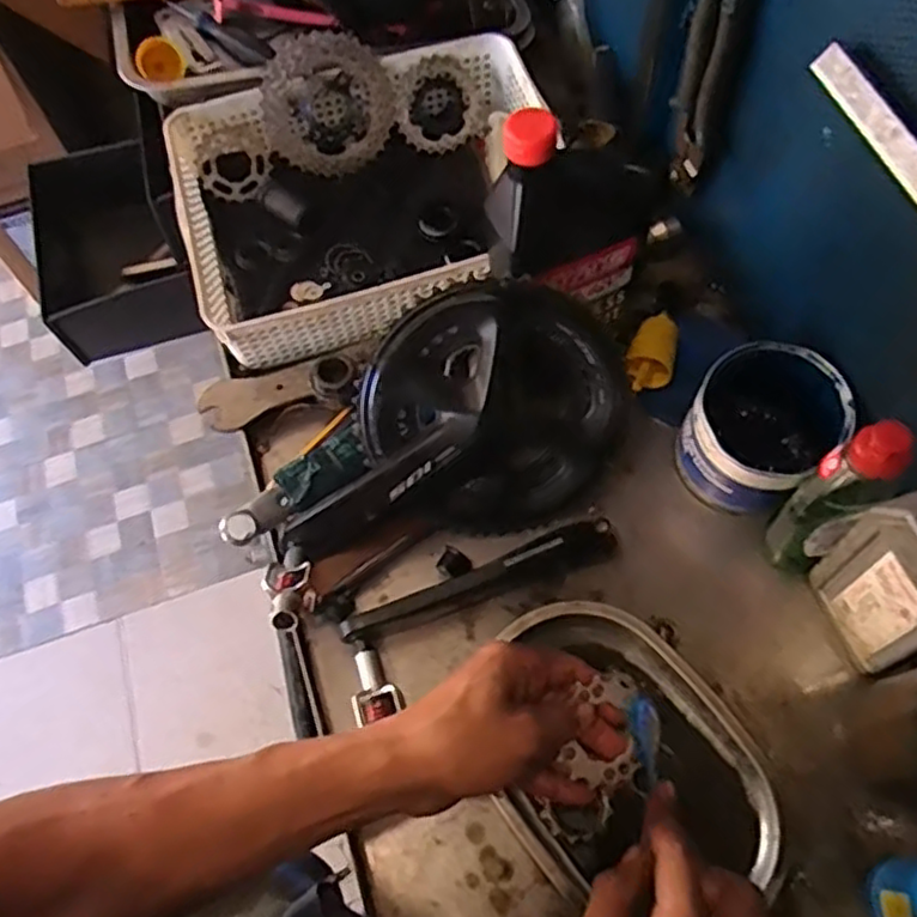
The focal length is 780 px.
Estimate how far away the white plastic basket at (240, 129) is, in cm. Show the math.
Endpoints: (173, 197), (546, 105)
Physical span ≈ 34.6 cm
Span in pixels = √((546 - 173)² + (197 - 105)²) = 384 px
Depth = focal length · physical span / span in pixels = 780 · 34.6 / 384 = 70.3 cm
